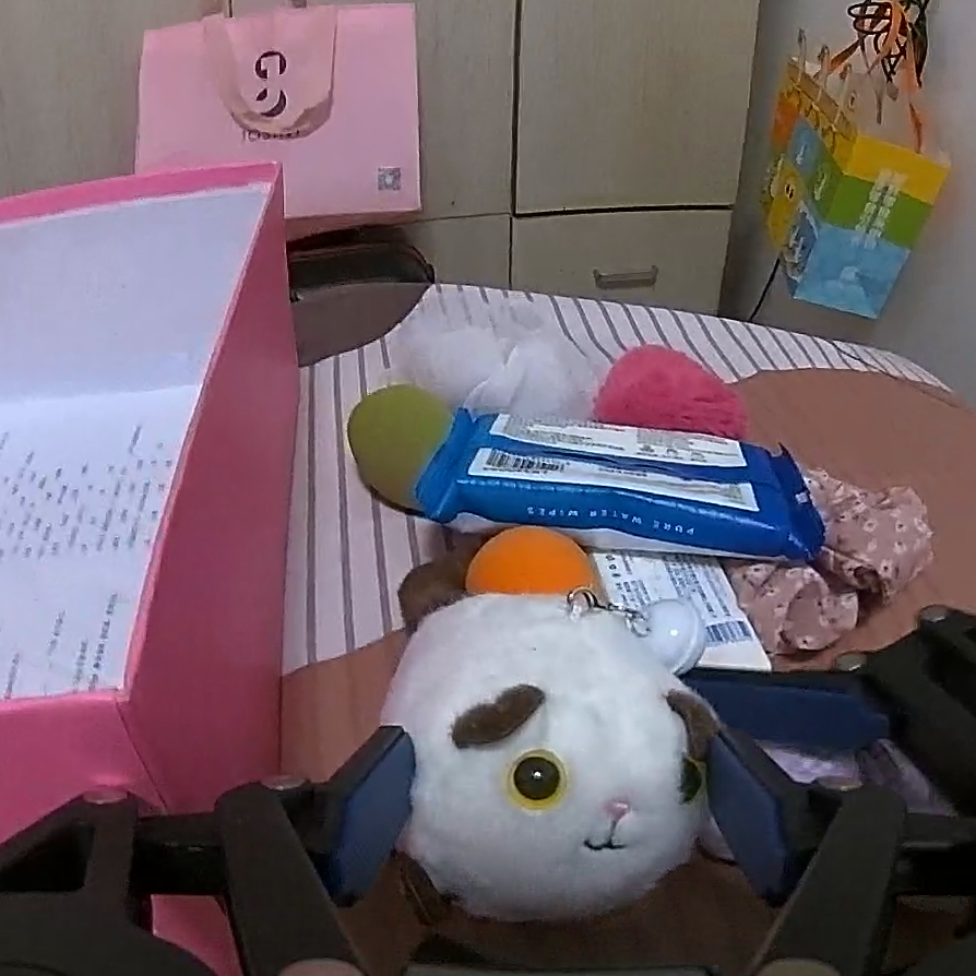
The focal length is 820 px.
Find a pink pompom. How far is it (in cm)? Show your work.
Position in the image: (671, 390)
Edge pixels: (604, 381), (738, 397)
Size in the image = √((738 − 604)² + (397 − 381)²) = 135 px
True size ≈ 5.6 cm
Depth = focal length × true size / size in the image = 820 × 5.6 / 135 = 34.0 cm
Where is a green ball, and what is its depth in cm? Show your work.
Position in the image: (399, 439)
Edge pixels: (370, 492), (414, 385)
Size in the image = √((414 − 370)² + (492 − 385)²) = 116 px
True size ≈ 4.3 cm
Depth = focal length × true size / size in the image = 820 × 4.3 / 116 = 30.4 cm
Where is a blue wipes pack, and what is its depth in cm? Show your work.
Position in the image: (622, 494)
Edge pixels: (425, 465), (817, 508)
Size in the image = √((817 − 425)² + (508 − 465)²) = 394 px
True size ≈ 12.7 cm
Depth = focal length × true size / size in the image = 820 × 12.7 / 394 = 26.4 cm
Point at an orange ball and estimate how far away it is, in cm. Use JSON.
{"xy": [530, 564], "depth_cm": 23.1}
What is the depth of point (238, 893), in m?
0.07
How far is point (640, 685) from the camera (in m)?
0.15
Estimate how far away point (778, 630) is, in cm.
24.2
